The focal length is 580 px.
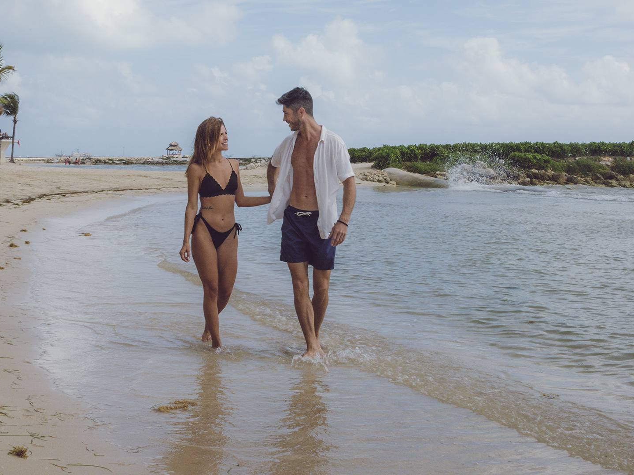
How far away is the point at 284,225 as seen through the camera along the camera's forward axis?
13.7 ft

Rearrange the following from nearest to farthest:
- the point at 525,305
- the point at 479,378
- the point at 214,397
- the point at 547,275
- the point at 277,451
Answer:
the point at 277,451 → the point at 214,397 → the point at 479,378 → the point at 525,305 → the point at 547,275

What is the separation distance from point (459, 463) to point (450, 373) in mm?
1531

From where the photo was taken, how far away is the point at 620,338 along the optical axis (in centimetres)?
531

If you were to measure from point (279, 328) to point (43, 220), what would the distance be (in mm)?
9159

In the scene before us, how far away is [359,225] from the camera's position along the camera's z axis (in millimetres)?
16069

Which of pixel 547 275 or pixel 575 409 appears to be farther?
pixel 547 275

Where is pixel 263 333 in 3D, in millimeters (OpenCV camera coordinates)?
(-483, 868, 5224)

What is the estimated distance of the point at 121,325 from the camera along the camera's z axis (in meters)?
5.01

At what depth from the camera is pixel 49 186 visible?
70.7 ft

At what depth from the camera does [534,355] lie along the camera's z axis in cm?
486

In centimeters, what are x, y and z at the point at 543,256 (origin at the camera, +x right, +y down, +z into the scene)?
(411, 35, 1065)

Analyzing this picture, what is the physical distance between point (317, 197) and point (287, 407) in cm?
150

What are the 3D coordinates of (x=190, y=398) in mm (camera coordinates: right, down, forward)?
(-751, 954, 3399)

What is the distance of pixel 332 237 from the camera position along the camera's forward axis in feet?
13.6

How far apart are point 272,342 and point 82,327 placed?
1.61 metres

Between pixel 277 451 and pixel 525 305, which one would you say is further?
pixel 525 305

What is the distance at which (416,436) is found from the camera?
3086 millimetres

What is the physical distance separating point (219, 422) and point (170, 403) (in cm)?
36

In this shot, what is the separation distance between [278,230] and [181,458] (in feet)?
39.8

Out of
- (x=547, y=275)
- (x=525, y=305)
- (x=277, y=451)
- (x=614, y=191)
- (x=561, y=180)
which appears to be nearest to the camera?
(x=277, y=451)

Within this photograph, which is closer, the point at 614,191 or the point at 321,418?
the point at 321,418

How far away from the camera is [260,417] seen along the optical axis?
126 inches
